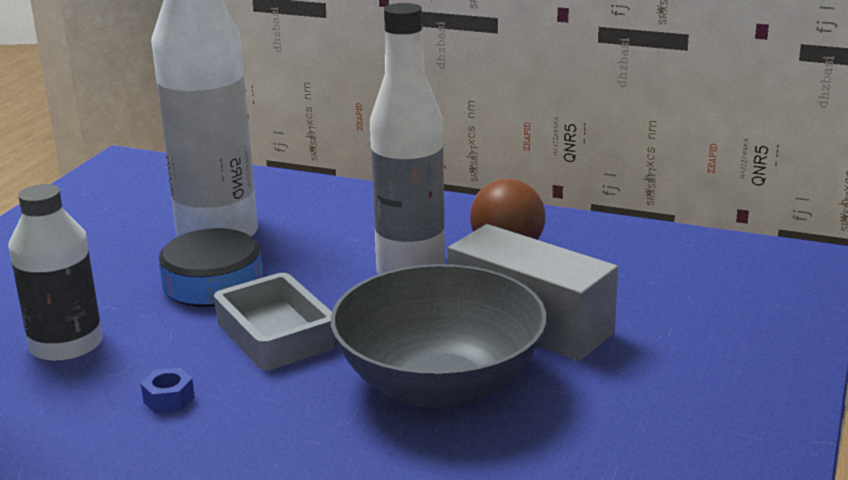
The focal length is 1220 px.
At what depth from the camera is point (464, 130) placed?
1.478 meters

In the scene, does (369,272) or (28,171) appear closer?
(369,272)

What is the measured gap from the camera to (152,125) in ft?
10.552

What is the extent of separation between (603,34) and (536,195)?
37.4 centimetres

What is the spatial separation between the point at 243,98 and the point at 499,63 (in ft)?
1.430

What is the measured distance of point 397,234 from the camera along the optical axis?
1016 mm

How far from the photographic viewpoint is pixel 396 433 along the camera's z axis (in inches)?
33.21

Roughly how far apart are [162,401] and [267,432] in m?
0.082

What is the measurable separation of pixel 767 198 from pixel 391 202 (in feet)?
1.826

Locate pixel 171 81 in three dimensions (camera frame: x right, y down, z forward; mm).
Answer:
(-215, -135, 1040)

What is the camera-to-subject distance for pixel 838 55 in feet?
4.199

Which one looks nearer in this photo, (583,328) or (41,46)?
(583,328)

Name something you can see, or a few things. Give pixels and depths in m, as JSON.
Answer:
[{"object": "bottle", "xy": [407, 151], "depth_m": 0.981}, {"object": "can", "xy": [208, 264], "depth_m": 1.000}]

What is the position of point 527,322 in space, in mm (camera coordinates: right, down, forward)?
(76, 61, 900)

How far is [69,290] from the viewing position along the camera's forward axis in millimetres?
918

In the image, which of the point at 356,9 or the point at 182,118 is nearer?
the point at 182,118

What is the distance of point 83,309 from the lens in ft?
3.062

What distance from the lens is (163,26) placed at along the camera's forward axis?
1030 millimetres
